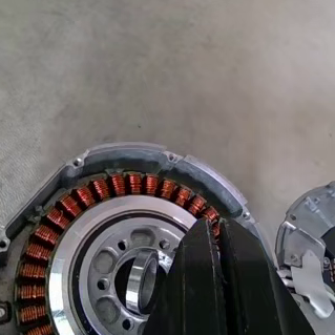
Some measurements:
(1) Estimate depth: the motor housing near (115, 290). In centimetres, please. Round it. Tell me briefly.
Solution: The camera sees the motor housing near (115, 290) at a depth of 12 centimetres.
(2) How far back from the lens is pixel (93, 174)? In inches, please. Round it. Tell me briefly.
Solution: Pixel (93, 174) is at a depth of 5 inches.
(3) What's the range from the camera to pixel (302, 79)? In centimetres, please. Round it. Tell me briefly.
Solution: Pixel (302, 79) sits 23 centimetres from the camera.
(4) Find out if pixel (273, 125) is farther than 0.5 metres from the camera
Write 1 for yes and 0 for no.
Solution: 0
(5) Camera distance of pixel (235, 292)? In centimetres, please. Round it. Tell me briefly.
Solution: Pixel (235, 292) sits 7 centimetres from the camera.
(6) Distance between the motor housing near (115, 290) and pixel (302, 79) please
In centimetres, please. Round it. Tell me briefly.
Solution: Straight-line distance, the motor housing near (115, 290) to pixel (302, 79): 16 centimetres.
